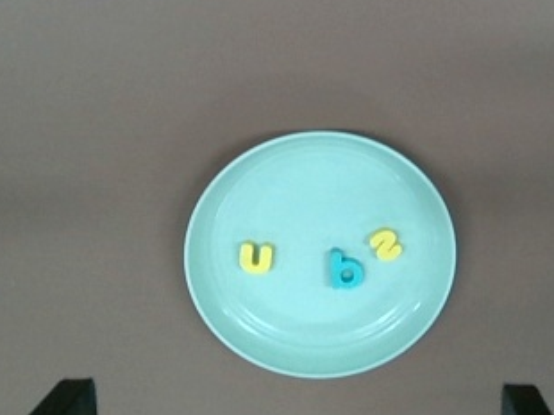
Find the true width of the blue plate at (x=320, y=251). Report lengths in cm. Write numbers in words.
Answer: Twenty centimetres.
